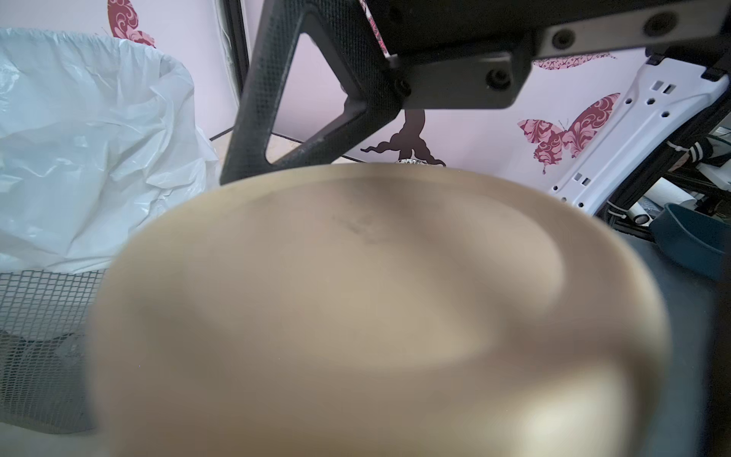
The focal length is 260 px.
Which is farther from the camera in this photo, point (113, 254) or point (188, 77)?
point (188, 77)

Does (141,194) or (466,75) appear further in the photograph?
(141,194)

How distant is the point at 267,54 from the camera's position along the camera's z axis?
0.070 meters

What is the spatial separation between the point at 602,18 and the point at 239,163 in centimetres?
10.3

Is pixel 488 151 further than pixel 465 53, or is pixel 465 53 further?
pixel 488 151

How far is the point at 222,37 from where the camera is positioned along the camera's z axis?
2.244 ft

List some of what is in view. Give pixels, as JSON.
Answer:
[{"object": "beige lid", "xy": [375, 296]}]

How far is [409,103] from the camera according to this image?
0.359 feet

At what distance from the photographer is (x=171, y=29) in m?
0.566

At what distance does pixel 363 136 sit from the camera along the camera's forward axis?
0.341 ft

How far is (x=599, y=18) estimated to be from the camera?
0.214ft

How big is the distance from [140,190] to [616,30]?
22.4 cm

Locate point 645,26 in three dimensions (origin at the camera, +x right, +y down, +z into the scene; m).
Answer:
(0.069, -0.045, 0.063)

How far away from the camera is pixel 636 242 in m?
0.623

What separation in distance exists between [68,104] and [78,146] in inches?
8.94

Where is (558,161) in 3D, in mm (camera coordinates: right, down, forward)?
(472, -135, 629)

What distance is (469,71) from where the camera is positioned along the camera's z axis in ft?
0.276
